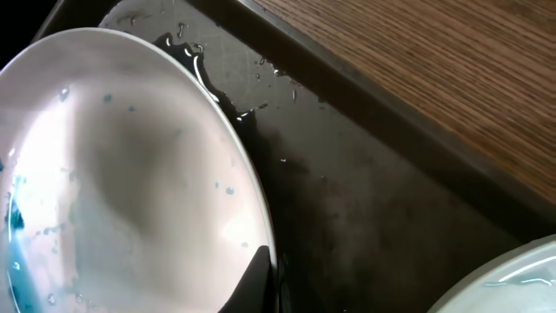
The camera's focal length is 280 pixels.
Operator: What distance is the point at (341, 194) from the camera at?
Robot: 12.8 centimetres
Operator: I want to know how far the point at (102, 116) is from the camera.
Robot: 13.8 centimetres
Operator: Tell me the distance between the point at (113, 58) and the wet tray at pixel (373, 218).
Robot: 14.1 centimetres
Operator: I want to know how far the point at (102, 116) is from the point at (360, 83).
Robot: 12.3 centimetres
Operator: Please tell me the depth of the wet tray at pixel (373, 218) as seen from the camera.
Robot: 12.4 centimetres
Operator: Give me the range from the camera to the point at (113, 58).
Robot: 13.2 centimetres
